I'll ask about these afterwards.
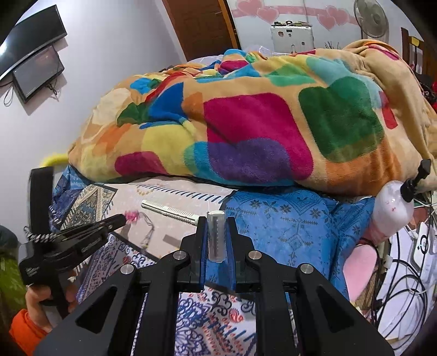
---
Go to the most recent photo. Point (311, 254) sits 14.3cm from the camera.
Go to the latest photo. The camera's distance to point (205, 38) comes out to 174.8cm.
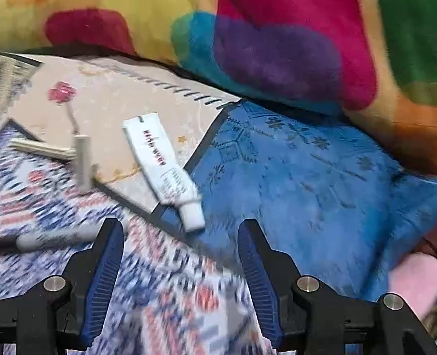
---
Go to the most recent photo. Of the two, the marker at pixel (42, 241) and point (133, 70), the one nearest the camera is the marker at pixel (42, 241).
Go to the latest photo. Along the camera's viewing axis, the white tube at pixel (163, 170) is 20.2cm out.
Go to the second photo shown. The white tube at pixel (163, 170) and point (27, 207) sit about 11.4cm from each other.
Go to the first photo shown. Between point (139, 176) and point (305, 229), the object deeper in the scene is point (139, 176).
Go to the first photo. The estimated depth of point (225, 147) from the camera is 24.8cm.
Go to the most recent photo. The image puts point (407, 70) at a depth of 20.9cm.
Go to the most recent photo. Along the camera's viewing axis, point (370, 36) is 21.7cm out.
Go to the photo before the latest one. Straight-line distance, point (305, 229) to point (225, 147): 15.9cm.
